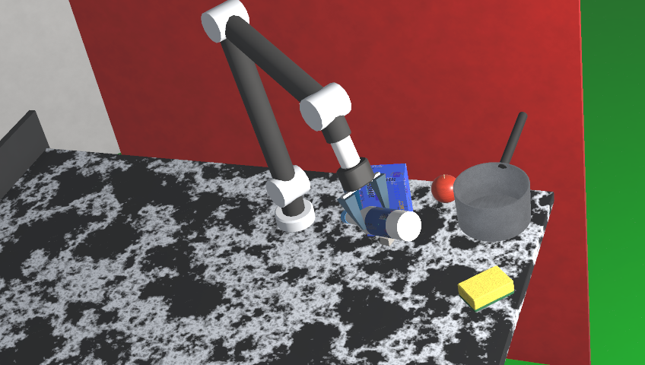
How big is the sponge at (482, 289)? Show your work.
Actual size ≈ 10.5 cm
Edges: (463, 299), (508, 277)
Apparent size = √((508 − 463)² + (299 − 277)²) = 50 px
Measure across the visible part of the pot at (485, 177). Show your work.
Actual size ≈ 16.1 cm
Edges: (455, 178), (527, 176)
Apparent size = √((527 − 455)² + (178 − 176)²) = 72 px
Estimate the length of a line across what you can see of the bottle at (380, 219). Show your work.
Actual size ≈ 5.9 cm
Edges: (378, 236), (383, 207)
Apparent size = √((383 − 378)² + (236 − 207)²) = 29 px
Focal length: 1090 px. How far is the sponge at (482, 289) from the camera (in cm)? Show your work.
Depth = focal length × actual size ÷ apparent size = 1090 × 10.5 ÷ 50 = 228.9 cm
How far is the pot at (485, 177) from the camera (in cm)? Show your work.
Depth = focal length × actual size ÷ apparent size = 1090 × 16.1 ÷ 72 = 243.7 cm
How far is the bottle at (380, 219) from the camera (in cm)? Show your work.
Depth = focal length × actual size ÷ apparent size = 1090 × 5.9 ÷ 29 = 221.8 cm
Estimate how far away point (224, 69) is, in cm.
305.8
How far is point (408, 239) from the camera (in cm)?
217.4
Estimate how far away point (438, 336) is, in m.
2.203
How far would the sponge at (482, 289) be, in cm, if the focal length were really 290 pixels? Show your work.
Depth = focal length × actual size ÷ apparent size = 290 × 10.5 ÷ 50 = 60.9 cm
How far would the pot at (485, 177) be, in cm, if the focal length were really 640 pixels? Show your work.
Depth = focal length × actual size ÷ apparent size = 640 × 16.1 ÷ 72 = 143.1 cm
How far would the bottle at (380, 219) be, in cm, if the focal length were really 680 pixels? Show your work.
Depth = focal length × actual size ÷ apparent size = 680 × 5.9 ÷ 29 = 138.3 cm
